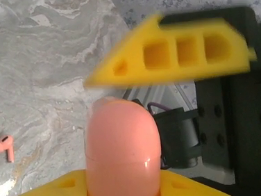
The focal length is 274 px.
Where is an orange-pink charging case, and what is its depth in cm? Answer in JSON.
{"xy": [122, 161], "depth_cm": 6.8}
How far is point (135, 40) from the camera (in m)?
0.104
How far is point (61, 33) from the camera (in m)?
0.444
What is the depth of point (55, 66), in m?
0.413
